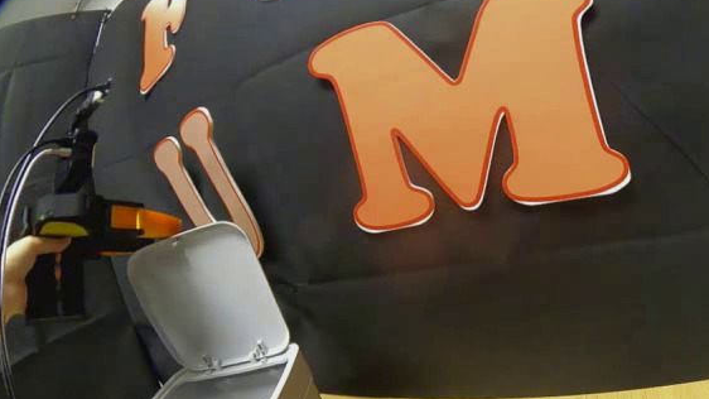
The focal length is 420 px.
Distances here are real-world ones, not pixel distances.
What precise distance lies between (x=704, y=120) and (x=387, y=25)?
0.440 meters

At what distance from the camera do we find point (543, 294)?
1.668 feet

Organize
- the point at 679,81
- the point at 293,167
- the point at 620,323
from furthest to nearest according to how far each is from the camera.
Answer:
the point at 293,167
the point at 620,323
the point at 679,81

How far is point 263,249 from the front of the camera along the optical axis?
0.712m

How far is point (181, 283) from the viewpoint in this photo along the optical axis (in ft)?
1.803

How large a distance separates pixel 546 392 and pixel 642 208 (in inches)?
15.85

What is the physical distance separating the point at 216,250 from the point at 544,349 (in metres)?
0.511

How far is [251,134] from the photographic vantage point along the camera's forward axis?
669 millimetres

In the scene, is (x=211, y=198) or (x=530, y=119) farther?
(x=211, y=198)

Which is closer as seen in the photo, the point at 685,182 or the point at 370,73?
the point at 685,182

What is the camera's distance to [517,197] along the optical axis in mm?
491

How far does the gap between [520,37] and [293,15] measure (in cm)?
37.0

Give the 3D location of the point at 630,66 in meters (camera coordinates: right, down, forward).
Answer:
(0.304, -0.200, 0.383)

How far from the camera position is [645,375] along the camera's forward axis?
1.504ft

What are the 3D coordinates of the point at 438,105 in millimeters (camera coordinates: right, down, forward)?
(102, -141, 517)

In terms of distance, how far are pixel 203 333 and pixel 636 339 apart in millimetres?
649

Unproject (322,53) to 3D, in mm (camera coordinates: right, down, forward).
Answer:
(-66, -249, 588)

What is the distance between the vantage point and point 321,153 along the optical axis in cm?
62.3

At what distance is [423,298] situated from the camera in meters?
0.607

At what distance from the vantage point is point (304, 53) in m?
0.606

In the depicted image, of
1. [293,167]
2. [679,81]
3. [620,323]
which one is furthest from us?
[293,167]

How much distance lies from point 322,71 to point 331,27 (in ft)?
0.273

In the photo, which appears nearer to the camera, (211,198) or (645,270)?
(645,270)
